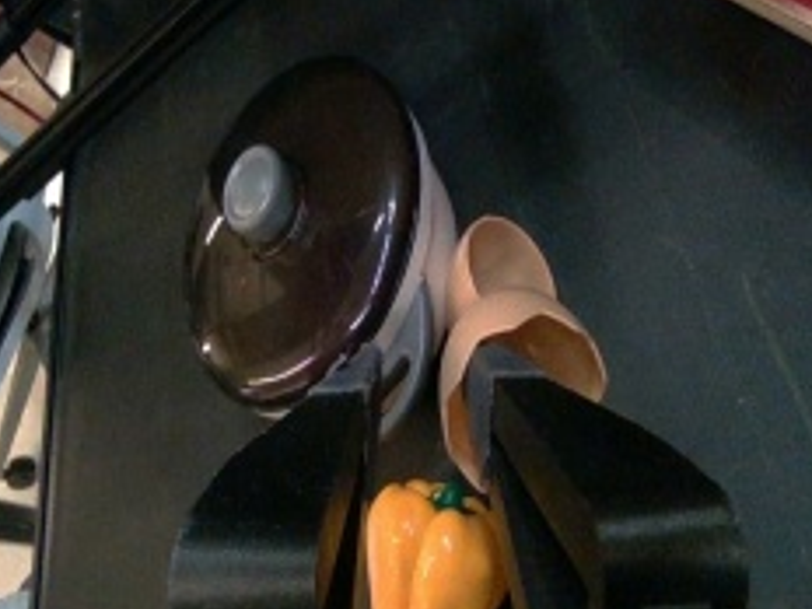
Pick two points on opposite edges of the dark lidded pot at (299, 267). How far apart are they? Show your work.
True span ≈ 10.5 cm
Opposite edges: (198, 223), (448, 255)
Apparent span = sqrt((448 - 198)^2 + (255 - 223)^2) = 252 px
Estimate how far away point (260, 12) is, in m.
0.39
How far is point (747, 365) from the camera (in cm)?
18.8
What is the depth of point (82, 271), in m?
0.41
